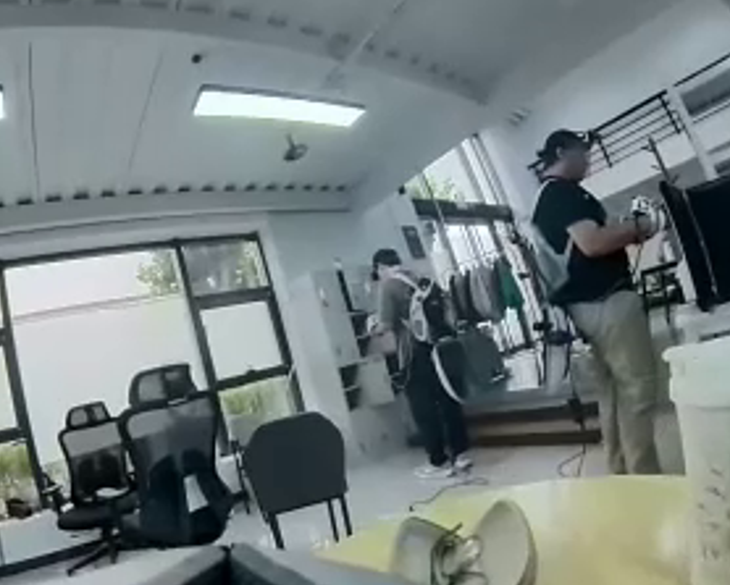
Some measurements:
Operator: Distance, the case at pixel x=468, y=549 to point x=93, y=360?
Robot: In the real scene, the case at pixel x=468, y=549 and point x=93, y=360 are separated by 3.35 meters, point to point.
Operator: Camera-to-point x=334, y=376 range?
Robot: From the look of it, point x=334, y=376 is 3.45 meters from the camera.
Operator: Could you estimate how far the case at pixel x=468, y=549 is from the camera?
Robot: The estimated depth of the case at pixel x=468, y=549 from the camera is 0.36 meters.
